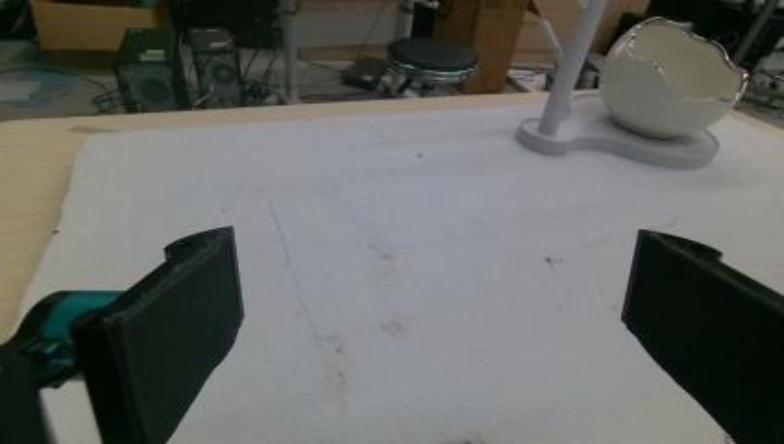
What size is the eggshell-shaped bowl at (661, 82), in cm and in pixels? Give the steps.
True size ≈ 12.8 cm
Opposite edges: (612, 46), (718, 118)
Size in the image = √((718 − 612)² + (118 − 46)²) = 128 px
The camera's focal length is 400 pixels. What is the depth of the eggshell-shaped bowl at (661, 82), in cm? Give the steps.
Distance from the camera = focal length × true size ÷ size in the image = 400 × 12.8 ÷ 128 = 40.0 cm
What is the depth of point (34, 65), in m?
2.017
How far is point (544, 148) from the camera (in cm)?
40.9
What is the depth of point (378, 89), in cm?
220.4
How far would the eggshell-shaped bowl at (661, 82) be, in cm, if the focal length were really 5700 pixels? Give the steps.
Distance from the camera = focal length × true size ÷ size in the image = 5700 × 12.8 ÷ 128 = 570.0 cm
